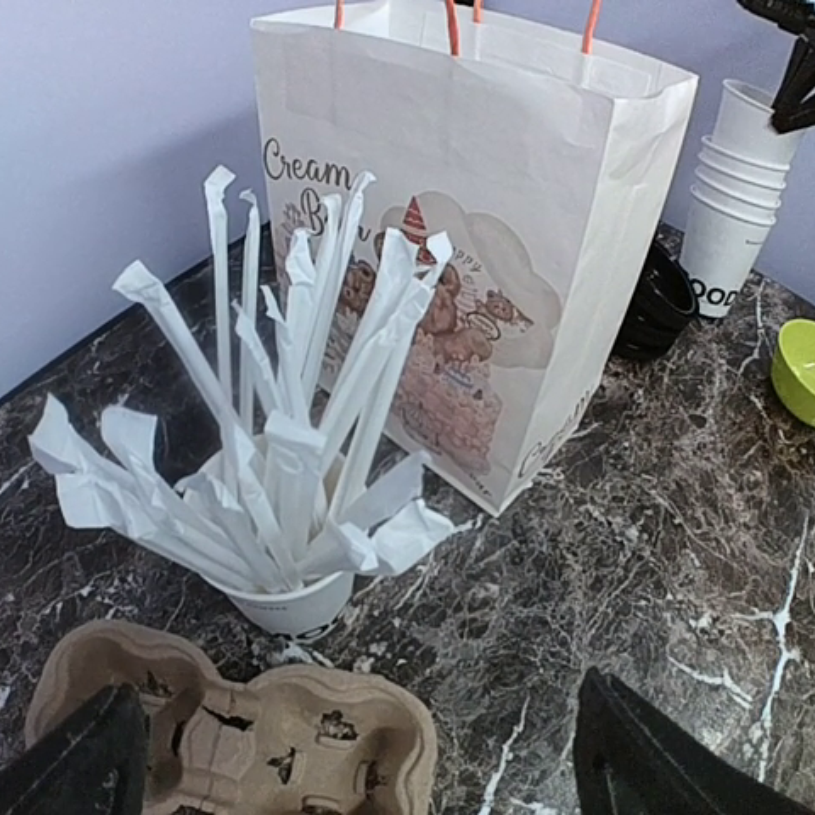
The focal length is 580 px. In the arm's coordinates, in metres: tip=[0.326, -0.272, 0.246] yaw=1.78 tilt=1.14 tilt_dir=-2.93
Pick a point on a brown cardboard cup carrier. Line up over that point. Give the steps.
Brown cardboard cup carrier: at (245, 732)
Spot straight below the gripper: (366, 794)
Offset right in the picture ≈ -0.059 m
Offset up in the picture ≈ 0.029 m
Picture right, in the arm's axes = (cos(yaw), sin(yaw)) = (cos(1.78), sin(1.78)) = (-0.208, 0.978)
Picture up, in the arm's axes = (-sin(yaw), cos(yaw)) = (-0.978, -0.208)
Move = offset right * picture right + offset up * picture up = -0.059 * (-0.208, 0.978) + 0.029 * (-0.978, -0.208) = (-0.016, -0.064) m
Goal = tip + move = (0.326, -0.272) + (-0.016, -0.064) = (0.310, -0.336) m
Length of the move = sqrt((-0.016)^2 + (-0.064)^2) = 0.066 m
Lined up before the move (within 0.02 m)? 0.066 >= 0.02, so no
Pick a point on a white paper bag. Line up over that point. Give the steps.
White paper bag: at (498, 238)
Spot straight below the gripper: (366, 794)
Offset right in the picture ≈ 0.065 m
Offset up in the picture ≈ 0.198 m
Picture right, in the arm's axes = (cos(yaw), sin(yaw)) = (cos(1.78), sin(1.78)) = (-0.208, 0.978)
Picture up, in the arm's axes = (-sin(yaw), cos(yaw)) = (-0.978, -0.208)
Move = offset right * picture right + offset up * picture up = 0.065 * (-0.208, 0.978) + 0.198 * (-0.978, -0.208) = (-0.207, 0.022) m
Goal = tip + move = (0.326, -0.272) + (-0.207, 0.022) = (0.119, -0.250) m
Length of the move = sqrt((-0.207)^2 + 0.022^2) = 0.208 m
Lined up before the move (within 0.02 m)? 0.208 >= 0.02, so no
